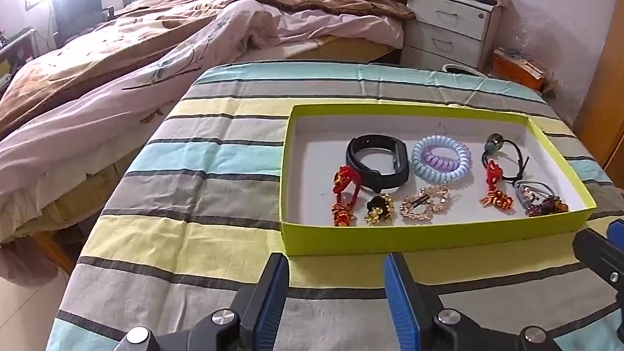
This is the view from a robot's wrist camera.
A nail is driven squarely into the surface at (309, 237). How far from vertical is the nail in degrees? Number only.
89
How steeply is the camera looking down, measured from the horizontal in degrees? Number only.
43
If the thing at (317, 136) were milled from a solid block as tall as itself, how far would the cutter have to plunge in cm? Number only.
2.9
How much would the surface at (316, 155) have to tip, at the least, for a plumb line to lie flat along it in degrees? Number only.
88
